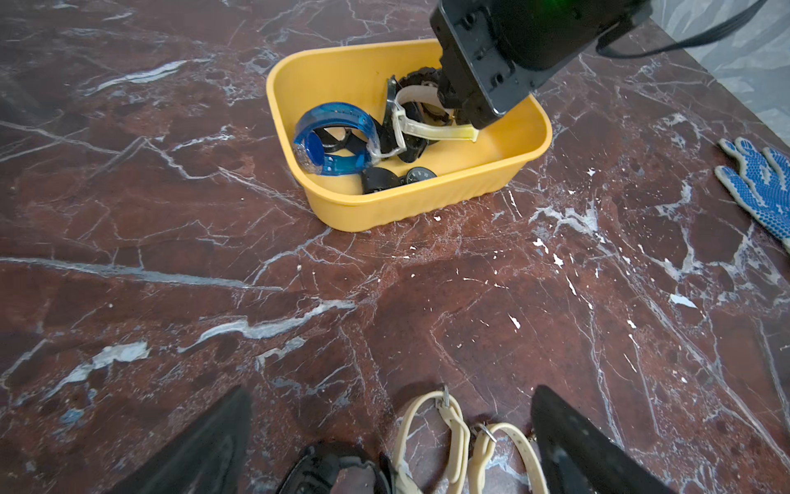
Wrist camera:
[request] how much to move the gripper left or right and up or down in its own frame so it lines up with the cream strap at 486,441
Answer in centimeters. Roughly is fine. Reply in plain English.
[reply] To center the cream strap at 486,441 on the tool axis, the gripper moves 6 cm to the right and 11 cm down.
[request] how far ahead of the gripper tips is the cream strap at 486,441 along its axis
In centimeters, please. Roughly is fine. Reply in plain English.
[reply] Moving straight along its axis, the tool tip reaches the level of the cream strap at 486,441 after 5 cm.
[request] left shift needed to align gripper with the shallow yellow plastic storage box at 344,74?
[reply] Yes.
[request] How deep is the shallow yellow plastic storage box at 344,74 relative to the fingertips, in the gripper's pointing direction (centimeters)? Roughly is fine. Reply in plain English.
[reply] The approach-axis offset between the TCP and the shallow yellow plastic storage box at 344,74 is 26 cm.
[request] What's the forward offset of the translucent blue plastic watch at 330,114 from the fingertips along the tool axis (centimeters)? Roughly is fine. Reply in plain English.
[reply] In the pointing direction, the distance still to close between the jaws and the translucent blue plastic watch at 330,114 is 18 cm.
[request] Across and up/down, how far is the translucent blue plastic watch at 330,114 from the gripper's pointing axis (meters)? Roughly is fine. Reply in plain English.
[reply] Aligning the claw with the translucent blue plastic watch at 330,114 in the tool frame takes 0.05 m to the left and 0.08 m up.
